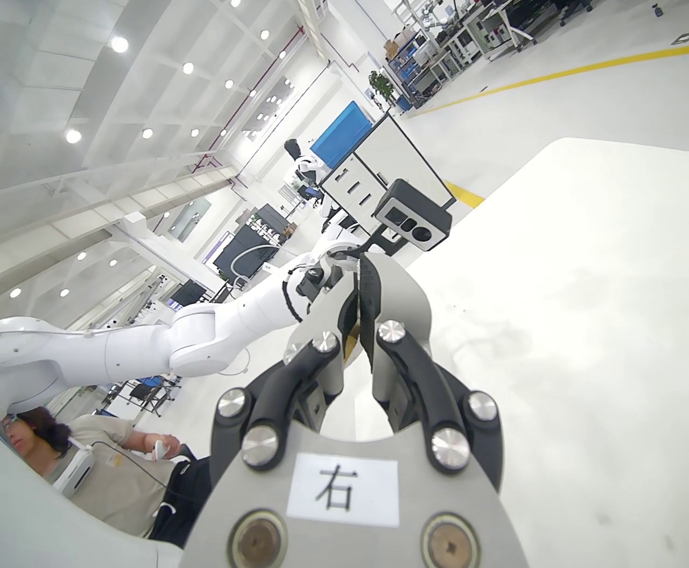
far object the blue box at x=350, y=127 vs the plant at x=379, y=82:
the plant
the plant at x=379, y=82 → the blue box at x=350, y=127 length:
16 ft
